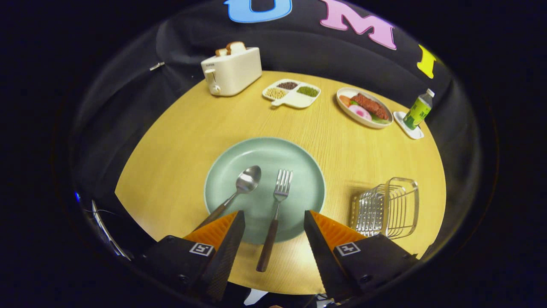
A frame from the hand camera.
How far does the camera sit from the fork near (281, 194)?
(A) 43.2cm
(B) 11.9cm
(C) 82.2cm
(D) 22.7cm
D
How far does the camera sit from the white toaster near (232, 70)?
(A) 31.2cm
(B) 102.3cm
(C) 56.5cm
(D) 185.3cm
A
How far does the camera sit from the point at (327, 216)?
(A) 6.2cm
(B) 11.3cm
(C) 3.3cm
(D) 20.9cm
D
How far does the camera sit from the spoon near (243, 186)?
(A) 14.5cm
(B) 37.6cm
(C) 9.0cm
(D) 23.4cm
D
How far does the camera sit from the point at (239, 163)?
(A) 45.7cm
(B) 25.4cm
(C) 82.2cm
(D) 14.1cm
B
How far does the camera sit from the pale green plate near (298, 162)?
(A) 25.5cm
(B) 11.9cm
A
